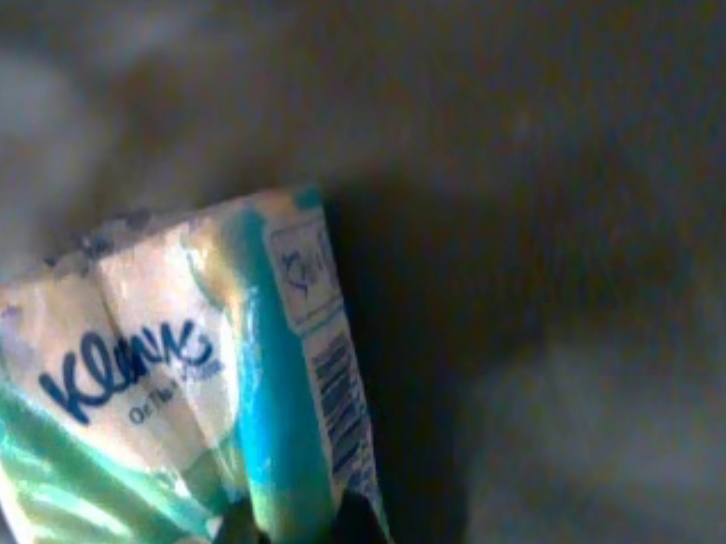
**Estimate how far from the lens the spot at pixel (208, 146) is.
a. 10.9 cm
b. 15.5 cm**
a. 10.9 cm

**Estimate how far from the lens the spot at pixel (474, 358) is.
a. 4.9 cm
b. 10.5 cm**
b. 10.5 cm

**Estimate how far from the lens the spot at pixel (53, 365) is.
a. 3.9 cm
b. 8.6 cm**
b. 8.6 cm

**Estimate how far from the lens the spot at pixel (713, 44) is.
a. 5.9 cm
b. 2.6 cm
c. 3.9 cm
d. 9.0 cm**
d. 9.0 cm

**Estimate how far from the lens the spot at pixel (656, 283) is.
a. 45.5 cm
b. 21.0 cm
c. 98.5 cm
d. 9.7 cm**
d. 9.7 cm

